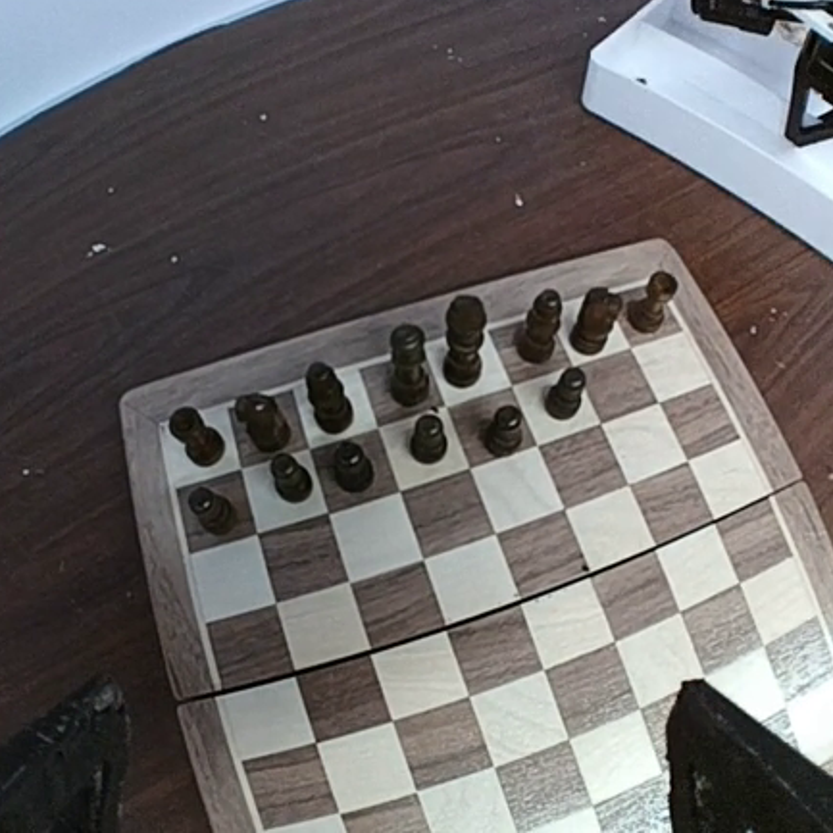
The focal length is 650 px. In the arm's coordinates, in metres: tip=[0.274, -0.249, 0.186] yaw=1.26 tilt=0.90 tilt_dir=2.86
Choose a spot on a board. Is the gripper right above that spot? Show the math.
Board: pixel (318, 587)
Spot straight below the gripper: (416, 710)
Error right in the picture ≈ -0.039 m
Error up in the picture ≈ 0.048 m
Picture right, in the arm's axes = (cos(yaw), sin(yaw)) = (cos(1.26), sin(1.26)) = (0.306, 0.952)
Picture up, in the arm's axes = (-sin(yaw), cos(yaw)) = (-0.952, 0.306)
Move = error right × picture right + error up × picture up = -0.039 × (0.306, 0.952) + 0.048 × (-0.952, 0.306) = (-0.058, -0.022) m
New position = tip + move = (0.274, -0.249) + (-0.058, -0.022) = (0.216, -0.271) m
Distance to move = √((-0.058)² + (-0.022)²) = 0.062 m
Lined up (within 0.02 m)? 0.062 ≥ 0.02, so no
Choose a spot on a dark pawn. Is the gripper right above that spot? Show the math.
Dark pawn: pixel (535, 343)
Spot straight below the gripper: (416, 710)
Error right in the picture ≈ 0.054 m
Error up in the picture ≈ 0.151 m
Picture right, in the arm's axes = (cos(yaw), sin(yaw)) = (cos(1.26), sin(1.26)) = (0.306, 0.952)
Picture up, in the arm's axes = (-sin(yaw), cos(yaw)) = (-0.952, 0.306)
Move = error right × picture right + error up × picture up = 0.054 × (0.306, 0.952) + 0.151 × (-0.952, 0.306) = (-0.127, 0.098) m
New position = tip + move = (0.274, -0.249) + (-0.127, 0.098) = (0.147, -0.151) m
Distance to move = √((-0.127)² + 0.098²) = 0.160 m
Lined up (within 0.02 m)? 0.160 ≥ 0.02, so no
